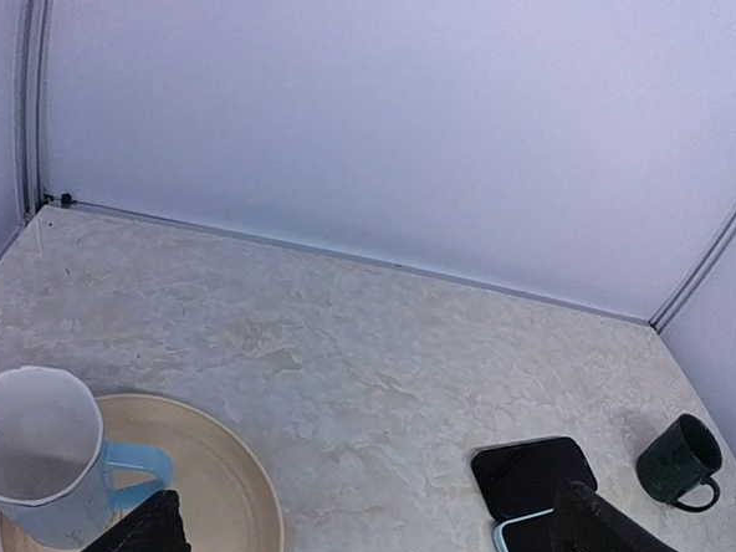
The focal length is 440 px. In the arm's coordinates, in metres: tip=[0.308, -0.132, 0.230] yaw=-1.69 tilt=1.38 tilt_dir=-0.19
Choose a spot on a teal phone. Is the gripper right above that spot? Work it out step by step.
Teal phone: pixel (524, 541)
Where the gripper would land: below the image
Error right in the image ≈ 0.224 m
Error up in the image ≈ 0.086 m
Image right, in the arm's axes = (cos(yaw), sin(yaw)) = (cos(-1.69), sin(-1.69)) = (-0.119, -0.993)
Image up, in the arm's axes = (-sin(yaw), cos(yaw)) = (0.993, -0.119)
Move = error right × image right + error up × image up = 0.224 × (-0.119, -0.993) + 0.086 × (0.993, -0.119) = (0.059, -0.233) m
Goal = tip + move = (0.308, -0.132) + (0.059, -0.233) = (0.367, -0.365) m
Distance to move = √(0.059² + (-0.233)²) = 0.240 m
Lined up (within 0.02 m)? 0.240 ≥ 0.02, so no
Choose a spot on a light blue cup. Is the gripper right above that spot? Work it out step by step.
Light blue cup: pixel (34, 446)
Where the gripper would land: below the image
Error right in the image ≈ -0.146 m
Error up in the image ≈ 0.055 m
Image right, in the arm's axes = (cos(yaw), sin(yaw)) = (cos(-1.69), sin(-1.69)) = (-0.119, -0.993)
Image up, in the arm's axes = (-sin(yaw), cos(yaw)) = (0.993, -0.119)
Move = error right × image right + error up × image up = -0.146 × (-0.119, -0.993) + 0.055 × (0.993, -0.119) = (0.072, 0.138) m
Goal = tip + move = (0.308, -0.132) + (0.072, 0.138) = (0.380, 0.006) m
Distance to move = √(0.072² + 0.138²) = 0.156 m
Lined up (within 0.02 m)? 0.156 ≥ 0.02, so no
